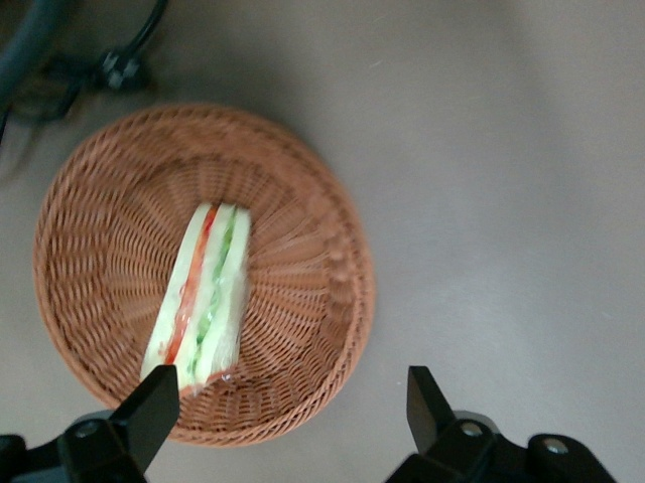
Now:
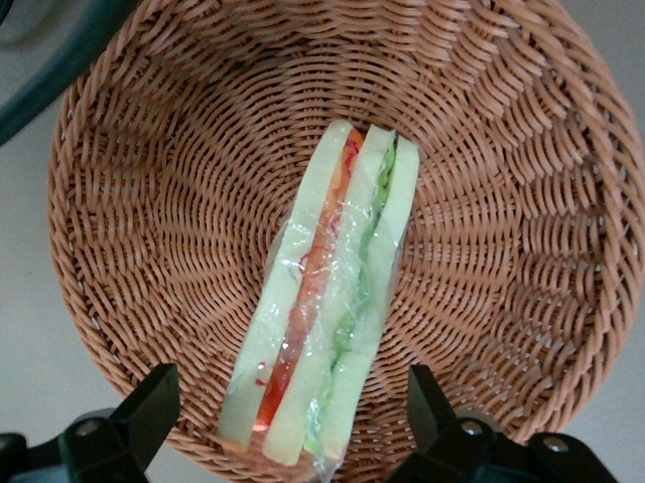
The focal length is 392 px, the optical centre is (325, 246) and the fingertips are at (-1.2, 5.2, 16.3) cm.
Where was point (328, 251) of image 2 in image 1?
[195, 281]
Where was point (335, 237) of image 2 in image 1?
[199, 274]
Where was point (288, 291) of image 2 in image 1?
[173, 306]
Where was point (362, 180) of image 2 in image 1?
[215, 238]
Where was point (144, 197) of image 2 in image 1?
[97, 268]
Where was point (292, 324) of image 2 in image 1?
[176, 323]
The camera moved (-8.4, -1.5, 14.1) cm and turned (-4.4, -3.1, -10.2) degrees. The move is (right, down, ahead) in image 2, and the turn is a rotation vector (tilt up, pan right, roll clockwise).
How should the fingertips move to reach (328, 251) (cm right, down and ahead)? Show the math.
In image 1: (195, 281)
Lens distortion: small
With the camera's turn undone = (195, 281) rotated by (4.4, 3.1, 10.2) degrees = (217, 229)
Parallax in x = 217 - 328 = -111 px
Pixels from centre = 217 - 325 = -108 px
Depth = (focal length * move right - pixels from centre * move ahead) / parallax = (392 * (-8.4) - (-108) * 14.1) / (-111) = (-3292.8 - (-1522.8)) / (-111) = -1770 / (-111) = 15.9 cm
Right of the camera = (x - centre x) * depth / focal length = (328 - 325) * 15.9 / 392 = 0.1 cm
Down from the camera = (y - centre y) * depth / focal length = (251 - 246) * 15.9 / 392 = 0.2 cm
From the fingertips = (right, down, depth) - fingertips = (0.1, 0.2, 15.9) - (-1.2, 5.2, 16.3) = (1.3, -5.0, -0.4) cm
Between the fingers? no
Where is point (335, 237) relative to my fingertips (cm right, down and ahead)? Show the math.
In image 1: (199, 274)
Lens distortion: small
With the camera's turn undone = (199, 274) rotated by (4.4, 3.1, 10.2) degrees = (222, 223)
Parallax in x = 222 - 335 = -113 px
Pixels from centre = 222 - 325 = -103 px
Depth = (focal length * move right - pixels from centre * move ahead) / parallax = (392 * (-8.4) - (-103) * 14.1) / (-113) = (-3292.8 - (-1452.3)) / (-113) = -1840.5 / (-113) = 16.3 cm
Right of the camera = (x - centre x) * depth / focal length = (335 - 325) * 16.3 / 392 = 0.4 cm
Down from the camera = (y - centre y) * depth / focal length = (237 - 246) * 16.3 / 392 = -0.4 cm
From the fingertips = (right, down, depth) - fingertips = (0.4, -0.4, 16.3) - (-1.2, 5.2, 16.3) = (1.6, -5.6, 0.0) cm
Between the fingers? no
